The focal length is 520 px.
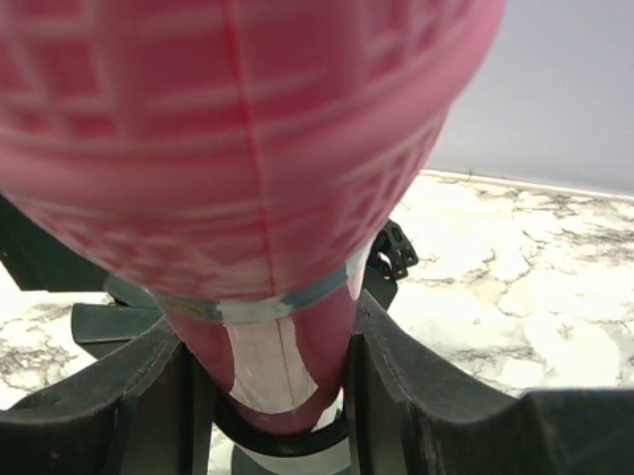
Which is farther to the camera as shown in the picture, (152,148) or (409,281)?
(409,281)

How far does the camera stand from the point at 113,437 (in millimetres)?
63

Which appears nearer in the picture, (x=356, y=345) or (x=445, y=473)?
(x=445, y=473)

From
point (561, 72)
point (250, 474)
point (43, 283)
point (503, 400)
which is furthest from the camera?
point (561, 72)

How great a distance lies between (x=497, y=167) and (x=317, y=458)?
1.661ft

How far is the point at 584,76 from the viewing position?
461mm

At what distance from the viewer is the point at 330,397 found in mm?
117

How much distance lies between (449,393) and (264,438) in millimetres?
67

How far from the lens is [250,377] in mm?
98

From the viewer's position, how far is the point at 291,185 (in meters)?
0.053

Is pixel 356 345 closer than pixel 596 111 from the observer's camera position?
Yes

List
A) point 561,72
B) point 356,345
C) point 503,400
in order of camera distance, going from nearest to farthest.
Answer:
point 503,400
point 356,345
point 561,72

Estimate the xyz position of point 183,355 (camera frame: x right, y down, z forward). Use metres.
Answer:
(-0.025, 0.022, 0.098)

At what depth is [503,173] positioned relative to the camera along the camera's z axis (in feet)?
1.910

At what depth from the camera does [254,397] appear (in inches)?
4.19

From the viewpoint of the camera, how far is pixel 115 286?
0.247m

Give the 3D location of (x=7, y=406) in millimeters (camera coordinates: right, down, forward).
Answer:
(-296, 162, 485)

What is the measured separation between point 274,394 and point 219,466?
15.03 inches

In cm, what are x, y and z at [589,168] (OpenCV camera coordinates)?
(28.5, -7.2, 54.7)

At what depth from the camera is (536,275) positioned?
1.686 feet

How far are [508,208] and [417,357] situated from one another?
507 mm

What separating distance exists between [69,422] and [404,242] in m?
0.295
